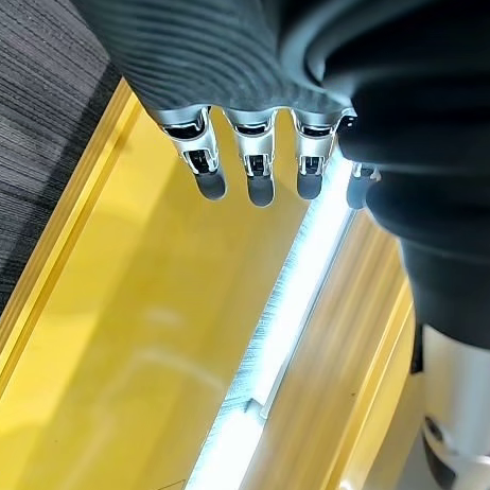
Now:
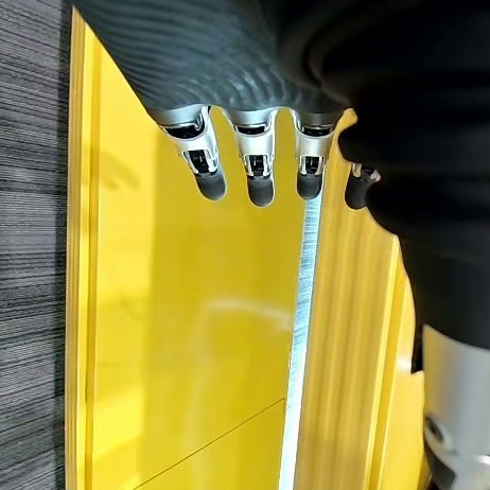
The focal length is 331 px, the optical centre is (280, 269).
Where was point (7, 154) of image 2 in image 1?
[4, 154]
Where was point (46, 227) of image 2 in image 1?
[9, 232]
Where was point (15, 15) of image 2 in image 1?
[70, 39]
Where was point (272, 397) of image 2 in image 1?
[174, 474]
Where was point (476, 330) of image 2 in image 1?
on the gripper
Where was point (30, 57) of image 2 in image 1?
[68, 78]
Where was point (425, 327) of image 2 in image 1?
on the gripper
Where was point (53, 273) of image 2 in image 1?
out of view
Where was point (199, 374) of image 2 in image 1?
[106, 436]
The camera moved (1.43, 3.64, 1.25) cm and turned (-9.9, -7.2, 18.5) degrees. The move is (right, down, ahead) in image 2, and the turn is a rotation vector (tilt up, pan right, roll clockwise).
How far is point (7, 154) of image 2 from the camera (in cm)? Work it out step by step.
In image 1: (4, 154)
Lens distortion: small
Corrected for the turn = (4, 154) rotated by (9.9, 7.2, -18.5) degrees = (27, 187)
Parallax in y = 187 - 154 = 33 px
Pixels from centre = 187 - 269 = -82 px
Depth = (focal length · move down - pixels from centre · move ahead) / parallax = (331 · 3.64 - (-82) · 1.25) / 33 = (1204.84 - (-102.5)) / 33 = 1307.34 / 33 = 39.6 cm
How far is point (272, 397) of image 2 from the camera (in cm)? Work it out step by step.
In image 1: (174, 474)
Lens distortion: small
Corrected for the turn = (174, 474) rotated by (9.9, 7.2, -18.5) degrees = (279, 413)
Parallax in y = 413 - 397 = 16 px
Pixels from centre = 413 - 269 = 144 px
Depth = (focal length · move down - pixels from centre · move ahead) / parallax = (331 · 3.64 - 144 · 1.25) / 16 = (1204.84 - 180) / 16 = 1024.84 / 16 = 64.1 cm
